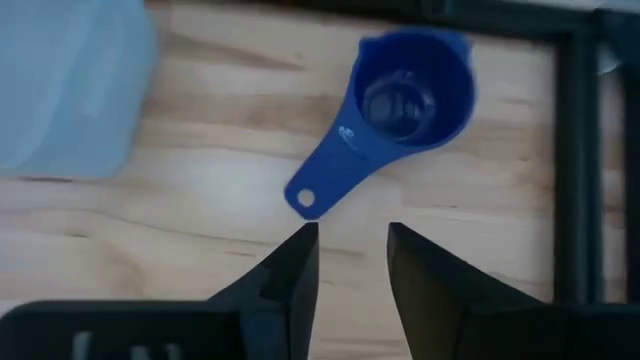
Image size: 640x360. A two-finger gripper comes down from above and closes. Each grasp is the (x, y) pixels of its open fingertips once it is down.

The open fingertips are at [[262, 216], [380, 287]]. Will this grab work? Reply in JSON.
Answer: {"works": false, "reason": "misses"}

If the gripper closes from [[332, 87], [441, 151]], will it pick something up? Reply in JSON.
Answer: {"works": true}

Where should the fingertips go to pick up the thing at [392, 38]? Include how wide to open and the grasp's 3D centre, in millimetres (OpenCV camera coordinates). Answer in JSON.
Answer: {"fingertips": [[321, 103], [442, 168]], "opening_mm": 90, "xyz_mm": [38, -30, 211]}

